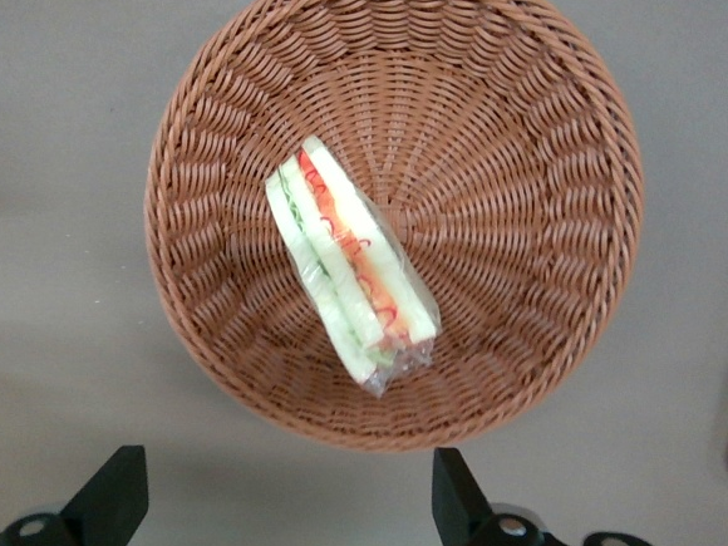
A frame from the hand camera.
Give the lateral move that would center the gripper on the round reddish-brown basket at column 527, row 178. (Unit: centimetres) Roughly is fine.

14 centimetres to the right, more or less.

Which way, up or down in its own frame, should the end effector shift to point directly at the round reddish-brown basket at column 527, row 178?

It's up in the gripper's frame.

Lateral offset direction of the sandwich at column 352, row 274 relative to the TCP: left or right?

Pretty sure it's right.

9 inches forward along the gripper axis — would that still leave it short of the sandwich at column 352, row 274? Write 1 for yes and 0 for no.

0

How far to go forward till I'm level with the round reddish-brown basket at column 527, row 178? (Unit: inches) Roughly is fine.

7 inches along the approach axis.

